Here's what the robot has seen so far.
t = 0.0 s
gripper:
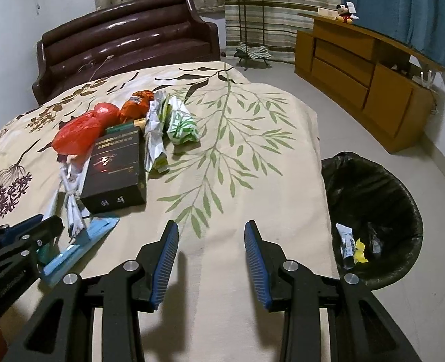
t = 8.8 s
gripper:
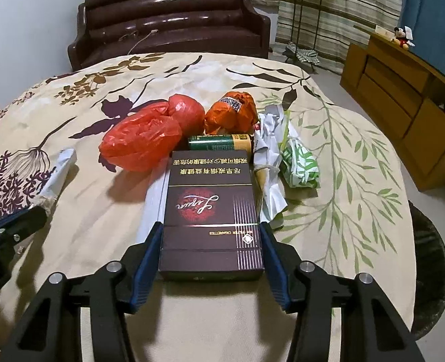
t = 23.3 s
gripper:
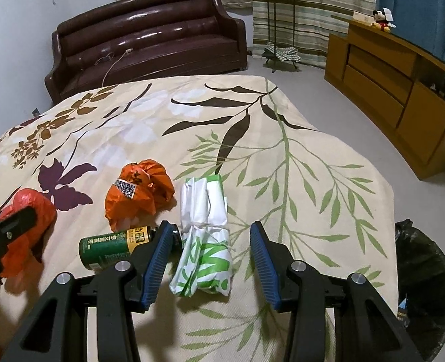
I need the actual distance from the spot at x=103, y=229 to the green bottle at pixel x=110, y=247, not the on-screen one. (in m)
0.040 m

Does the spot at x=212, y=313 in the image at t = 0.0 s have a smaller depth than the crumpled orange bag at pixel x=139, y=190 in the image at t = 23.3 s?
yes

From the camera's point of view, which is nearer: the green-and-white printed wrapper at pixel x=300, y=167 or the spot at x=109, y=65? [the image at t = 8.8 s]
the green-and-white printed wrapper at pixel x=300, y=167

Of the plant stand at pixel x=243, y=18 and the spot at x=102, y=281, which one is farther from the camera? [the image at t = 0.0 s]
the plant stand at pixel x=243, y=18

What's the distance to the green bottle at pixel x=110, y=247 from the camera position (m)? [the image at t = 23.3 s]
0.113 m

